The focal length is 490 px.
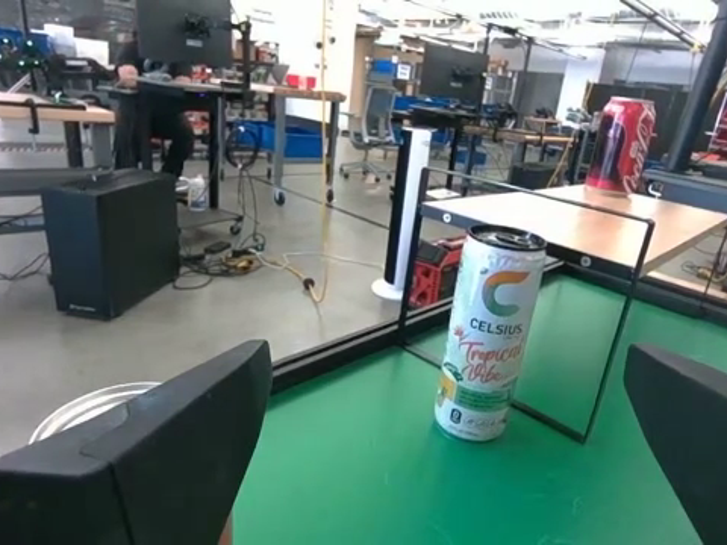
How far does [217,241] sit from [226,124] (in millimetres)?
739

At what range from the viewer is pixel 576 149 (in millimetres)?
3668

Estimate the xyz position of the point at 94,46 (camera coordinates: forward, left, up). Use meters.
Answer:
(2.769, 1.442, 1.223)

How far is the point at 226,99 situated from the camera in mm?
2942

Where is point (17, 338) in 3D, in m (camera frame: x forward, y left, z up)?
(1.939, 1.291, -0.248)

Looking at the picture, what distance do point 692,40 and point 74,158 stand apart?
4043mm

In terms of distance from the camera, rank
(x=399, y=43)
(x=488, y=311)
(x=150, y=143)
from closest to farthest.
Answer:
1. (x=488, y=311)
2. (x=150, y=143)
3. (x=399, y=43)

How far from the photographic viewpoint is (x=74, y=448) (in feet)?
0.208

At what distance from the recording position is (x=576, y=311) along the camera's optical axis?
0.614 metres

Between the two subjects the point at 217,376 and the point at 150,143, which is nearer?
the point at 217,376

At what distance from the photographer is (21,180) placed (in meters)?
2.085

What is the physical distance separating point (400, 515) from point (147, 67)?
288.1 centimetres

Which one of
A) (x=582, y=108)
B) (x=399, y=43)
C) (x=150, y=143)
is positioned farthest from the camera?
(x=399, y=43)

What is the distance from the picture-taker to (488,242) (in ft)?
1.028

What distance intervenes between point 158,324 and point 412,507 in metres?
2.033

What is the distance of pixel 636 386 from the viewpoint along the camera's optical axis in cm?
9.8

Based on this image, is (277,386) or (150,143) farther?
(150,143)

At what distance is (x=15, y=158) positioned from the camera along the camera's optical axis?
8.574 feet

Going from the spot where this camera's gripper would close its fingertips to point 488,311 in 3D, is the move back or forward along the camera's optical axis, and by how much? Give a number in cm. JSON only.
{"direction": "forward", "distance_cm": 21.3}

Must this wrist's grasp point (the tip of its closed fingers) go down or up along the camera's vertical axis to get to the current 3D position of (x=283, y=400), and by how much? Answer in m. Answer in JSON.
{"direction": "down", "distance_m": 0.082}

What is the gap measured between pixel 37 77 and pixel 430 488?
287.5 cm

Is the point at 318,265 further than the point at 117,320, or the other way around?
the point at 318,265

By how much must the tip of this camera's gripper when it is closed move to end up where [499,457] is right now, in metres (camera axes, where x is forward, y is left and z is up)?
(0.239, -0.079, -0.115)

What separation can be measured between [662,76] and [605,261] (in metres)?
4.142

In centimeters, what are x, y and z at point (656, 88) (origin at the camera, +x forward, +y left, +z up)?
(351.3, -221.6, 139.4)

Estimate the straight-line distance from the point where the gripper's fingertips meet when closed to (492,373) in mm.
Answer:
246

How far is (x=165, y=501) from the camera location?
7.0cm
